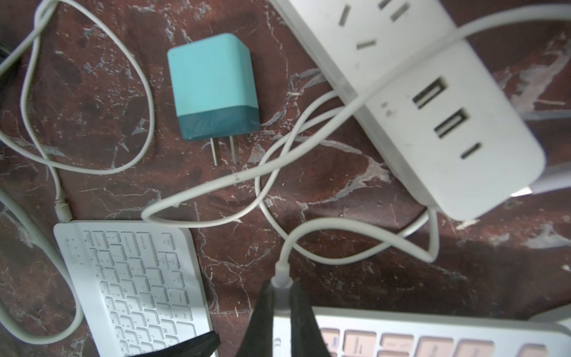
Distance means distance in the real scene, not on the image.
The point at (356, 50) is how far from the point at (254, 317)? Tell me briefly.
approx 10.2 centimetres
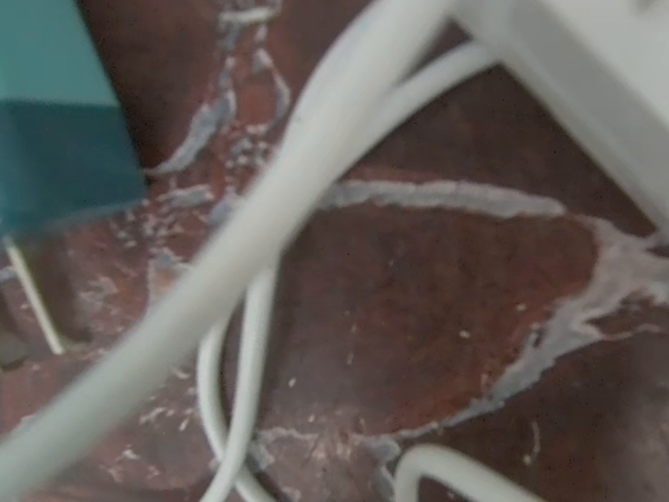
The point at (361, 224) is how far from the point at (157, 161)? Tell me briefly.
approx 3.3 centimetres
